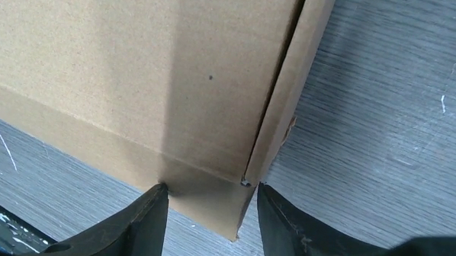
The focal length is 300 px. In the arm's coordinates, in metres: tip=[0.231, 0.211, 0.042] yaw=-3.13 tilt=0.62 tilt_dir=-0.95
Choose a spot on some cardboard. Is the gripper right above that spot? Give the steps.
Cardboard: at (160, 75)
Spot straight below the gripper: (210, 188)
Error right in the image ≈ -0.014 m
Error up in the image ≈ 0.056 m
Image right, in the arm's axes = (cos(yaw), sin(yaw)) = (cos(-3.13), sin(-3.13)) = (-1.000, -0.012)
Image up, in the arm's axes = (-sin(yaw), cos(yaw)) = (0.012, -1.000)
Move = error right × image right + error up × image up = -0.014 × (-1.000, -0.012) + 0.056 × (0.012, -1.000) = (0.015, -0.056) m
New position = tip + move = (0.231, 0.211) + (0.015, -0.056) = (0.246, 0.155) m
Length of the move = √(0.015² + (-0.056)²) = 0.058 m
Lined up (within 0.02 m)? 0.058 ≥ 0.02, so no
